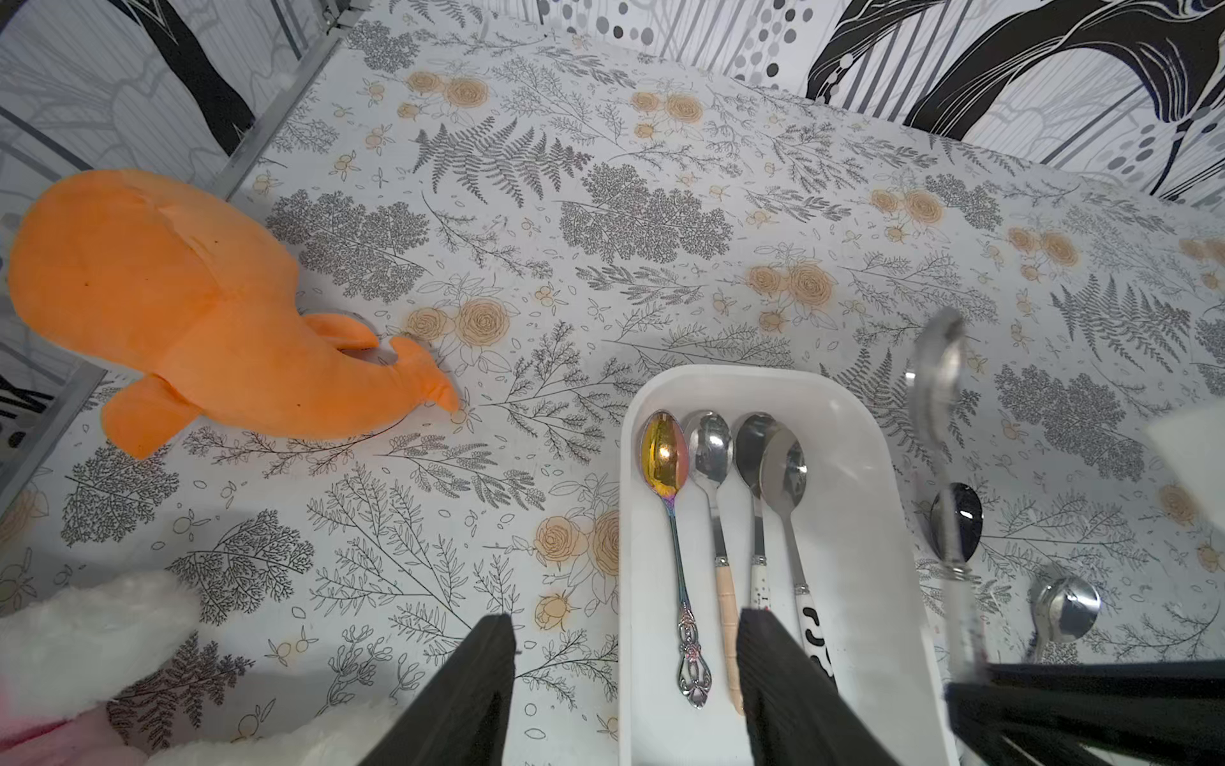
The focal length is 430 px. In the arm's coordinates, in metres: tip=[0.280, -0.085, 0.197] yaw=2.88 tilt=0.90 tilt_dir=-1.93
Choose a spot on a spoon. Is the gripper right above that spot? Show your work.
Spoon: pixel (708, 432)
Where the gripper would land: (581, 608)
Gap right in the image: about 0.083 m
Gap up in the image: about 0.101 m
Image right, in the arm's axes = (cos(yaw), sin(yaw)) = (cos(2.88), sin(2.88)) = (-0.966, 0.259)
Image up, in the arm's axes = (-sin(yaw), cos(yaw)) = (-0.259, -0.966)
Move = gap right * image right + gap up * image up = 0.083 * (-0.966, 0.259) + 0.101 * (-0.259, -0.966) = (-0.106, -0.076) m
Goal = tip + move = (0.280, -0.085) + (-0.106, -0.076) = (0.174, -0.161) m
Distance to move = sqrt((-0.106)^2 + (-0.076)^2) = 0.130 m
Lined up (within 0.02 m)? 0.130 >= 0.02, so no
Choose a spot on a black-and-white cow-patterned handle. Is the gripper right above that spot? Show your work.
Black-and-white cow-patterned handle: pixel (806, 610)
Where the gripper would land: (581, 608)
Gap right in the image: about 0.145 m
Gap up in the image: about -0.003 m
Image right, in the arm's axes = (cos(yaw), sin(yaw)) = (cos(2.88), sin(2.88)) = (-0.966, 0.259)
Image up, in the arm's axes = (-sin(yaw), cos(yaw)) = (-0.259, -0.966)
Move = gap right * image right + gap up * image up = 0.145 * (-0.966, 0.259) + (-0.003) * (-0.259, -0.966) = (-0.139, 0.040) m
Goal = tip + move = (0.280, -0.085) + (-0.139, 0.040) = (0.141, -0.045) m
Distance to move = sqrt((-0.139)^2 + 0.040^2) = 0.145 m
Lined up (within 0.02 m)? 0.145 >= 0.02, so no
